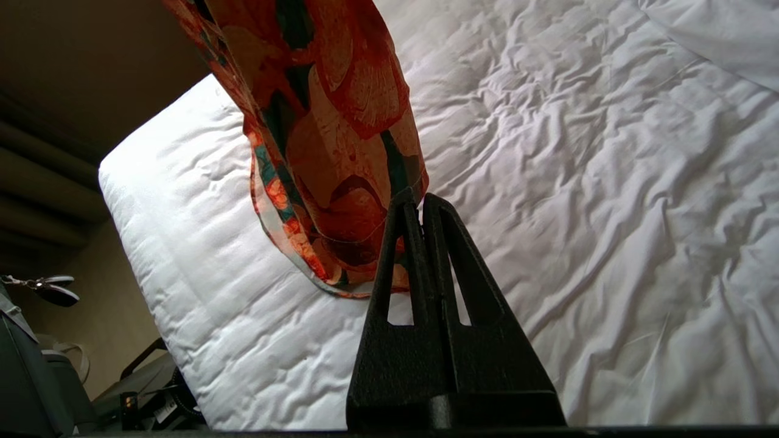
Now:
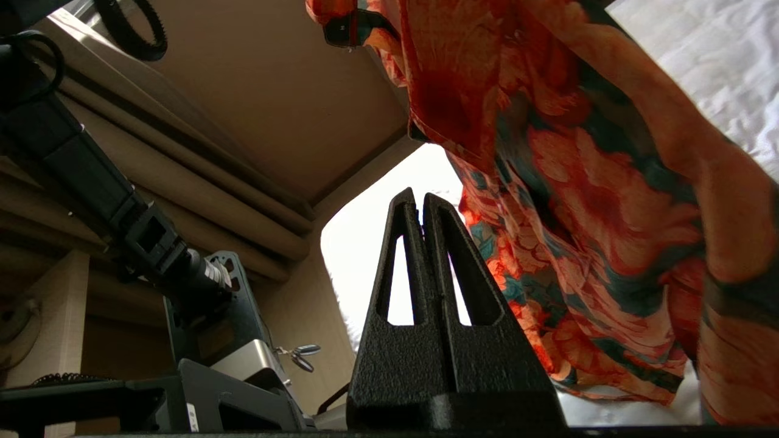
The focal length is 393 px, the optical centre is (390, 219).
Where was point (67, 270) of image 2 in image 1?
out of view
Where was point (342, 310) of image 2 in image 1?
[123, 244]
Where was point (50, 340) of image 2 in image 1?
out of view
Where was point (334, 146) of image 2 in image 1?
[135, 85]
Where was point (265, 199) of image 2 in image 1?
[38, 143]
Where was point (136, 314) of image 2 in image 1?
out of view
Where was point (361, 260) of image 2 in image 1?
[146, 187]
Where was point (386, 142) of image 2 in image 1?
hidden
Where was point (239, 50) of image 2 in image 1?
out of view
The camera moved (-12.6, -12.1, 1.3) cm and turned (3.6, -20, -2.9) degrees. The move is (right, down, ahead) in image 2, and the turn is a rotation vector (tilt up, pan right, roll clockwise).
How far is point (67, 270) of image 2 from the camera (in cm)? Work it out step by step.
Same point in image 1: out of view, so can't triangulate
Depth by eye ≈ 118.9 cm
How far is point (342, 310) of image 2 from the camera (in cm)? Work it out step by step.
Same point in image 1: (123, 244)
Lens distortion: small
With the camera's turn undone = (123, 244) rotated by (-3.6, 20, 2.9) degrees = (289, 255)
Shift in y = 255 − 310 = -55 px
Pixels from centre = 255 − 219 = 36 px
Depth = (focal length × move down − pixels from centre × move ahead) / shift = (393 × (-12.1) − 36 × 1.3) / (-55) = (-4755.3 − 46.8) / (-55) = -4802.1 / (-55) = 87.3 cm
